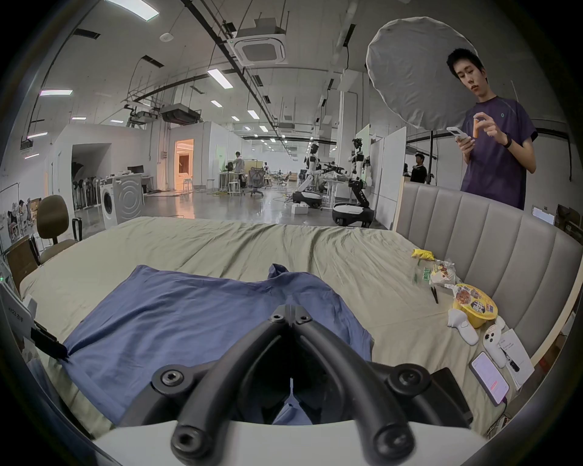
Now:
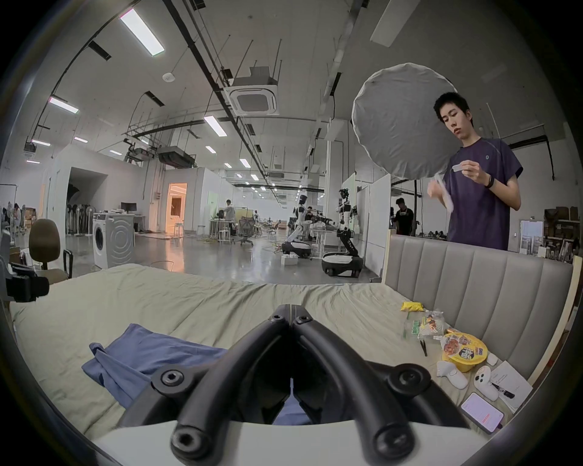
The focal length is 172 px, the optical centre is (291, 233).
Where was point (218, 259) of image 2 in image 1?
[229, 210]
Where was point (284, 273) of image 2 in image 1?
[294, 221]
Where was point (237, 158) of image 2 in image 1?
[245, 110]
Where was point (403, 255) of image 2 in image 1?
[416, 203]
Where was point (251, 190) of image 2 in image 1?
[260, 142]
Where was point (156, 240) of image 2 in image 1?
[166, 198]
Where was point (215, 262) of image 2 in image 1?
[225, 213]
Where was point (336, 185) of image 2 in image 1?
[349, 136]
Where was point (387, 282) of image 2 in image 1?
[398, 230]
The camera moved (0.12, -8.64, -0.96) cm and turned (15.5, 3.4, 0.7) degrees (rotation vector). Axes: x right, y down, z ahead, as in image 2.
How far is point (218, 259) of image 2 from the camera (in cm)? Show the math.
Match in image 1: (229, 210)
Lens distortion: small
Corrected for the turn = (229, 210) rotated by (-15.5, -3.4, -0.7) degrees = (217, 258)
Shift in x = 217 - 218 = -1 px, too small to triangulate
Estimated depth ≈ 360.0 cm
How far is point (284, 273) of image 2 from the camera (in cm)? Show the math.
Match in image 1: (294, 221)
Lens distortion: small
Corrected for the turn = (294, 221) rotated by (-15.5, -3.4, -0.7) degrees = (284, 268)
Shift in y = 268 - 273 = -5 px, too small to triangulate
Estimated depth ≈ 296.4 cm
